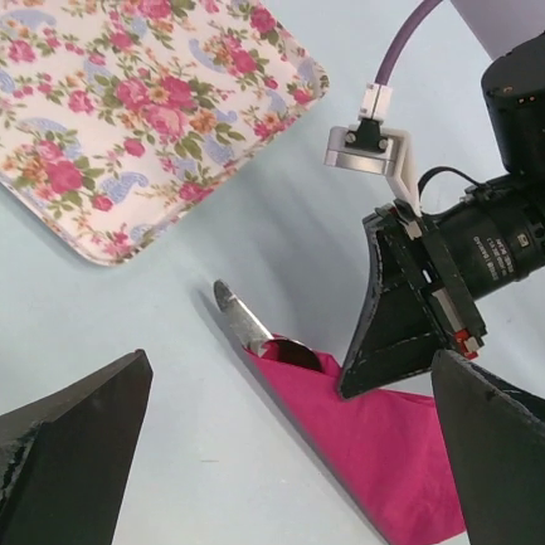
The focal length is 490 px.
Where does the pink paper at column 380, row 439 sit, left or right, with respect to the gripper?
Right, no doubt.
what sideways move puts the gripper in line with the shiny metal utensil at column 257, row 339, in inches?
From here, 0.9 inches to the left.
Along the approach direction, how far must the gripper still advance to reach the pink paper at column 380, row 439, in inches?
Around 2.7 inches forward.
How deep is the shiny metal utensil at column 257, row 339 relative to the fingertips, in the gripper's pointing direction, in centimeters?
12.1 centimeters.
